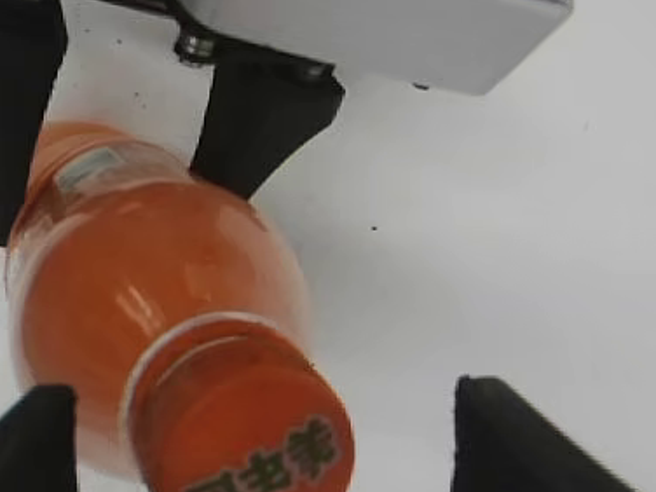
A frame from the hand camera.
<question>Work out how far the surface at (503, 178) is from the camera's viewpoint.
[a] 1.268 m
[b] 2.219 m
[c] 0.414 m
[d] 0.724 m</question>
<answer>c</answer>
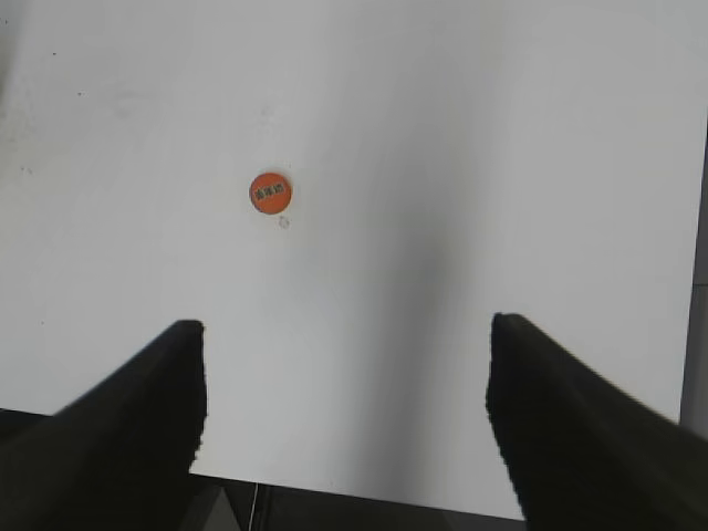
<question>Work out how far the surface at (291, 184) is from the camera's viewpoint.
[a] 0.411 m
[b] 0.201 m</question>
<answer>a</answer>
